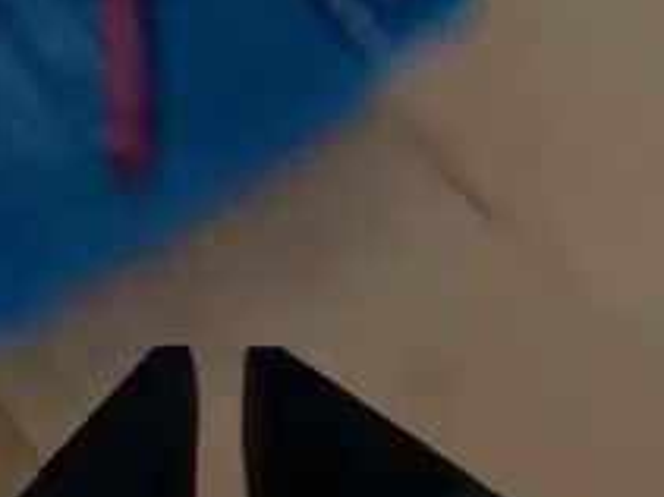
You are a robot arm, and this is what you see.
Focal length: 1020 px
Prompt: What's the z-distance of the spot at (385, 319) from the camera? (in centimetres) A rough figure will do.
Response: 19 cm

Prompt: Is the spot at (498, 95) less than 10 cm out from the lens?
Response: nope

Prompt: How far away does the spot at (171, 133) sit from the point where this was shot? (in centimetres) A rough figure will do.
Response: 20 cm

Prompt: What distance is the spot at (67, 124) from the camera at? (in centimetres) A rough figure will do.
Response: 20 cm

Prompt: From the viewpoint of this shot, is the spot at (429, 253) under 30 cm away?
Response: yep

Prompt: Give me the depth of the spot at (426, 335). (in centimetres) A rough figure will do.
Response: 19 cm

